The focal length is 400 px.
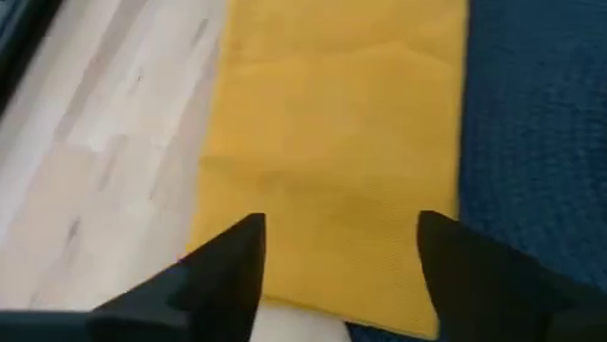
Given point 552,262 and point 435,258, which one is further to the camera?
point 552,262

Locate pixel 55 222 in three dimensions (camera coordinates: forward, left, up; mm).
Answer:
(222, 138, -28)

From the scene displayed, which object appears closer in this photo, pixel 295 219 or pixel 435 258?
pixel 435 258

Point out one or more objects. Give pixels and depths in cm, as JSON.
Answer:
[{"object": "plate", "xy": [575, 123], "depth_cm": 15.5}, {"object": "napkin", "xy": [339, 111], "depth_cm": 18.3}]

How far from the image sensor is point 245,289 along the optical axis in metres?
0.08

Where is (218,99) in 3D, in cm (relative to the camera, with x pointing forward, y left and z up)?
(20.9, 4.5, 3.8)

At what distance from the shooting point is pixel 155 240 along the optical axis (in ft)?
0.65

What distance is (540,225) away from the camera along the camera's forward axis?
0.15 m

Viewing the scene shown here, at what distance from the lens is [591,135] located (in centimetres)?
15.2

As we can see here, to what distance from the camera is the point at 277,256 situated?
17.5cm

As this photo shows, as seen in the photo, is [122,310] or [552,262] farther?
[552,262]

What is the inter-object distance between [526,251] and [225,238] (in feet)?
0.38

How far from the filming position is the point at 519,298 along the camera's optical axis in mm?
64

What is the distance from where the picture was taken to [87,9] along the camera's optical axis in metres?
0.27

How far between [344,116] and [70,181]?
162 mm

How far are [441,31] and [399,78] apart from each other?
0.099 feet

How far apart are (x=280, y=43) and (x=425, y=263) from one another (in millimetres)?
145

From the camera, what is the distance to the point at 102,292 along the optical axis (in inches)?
7.84
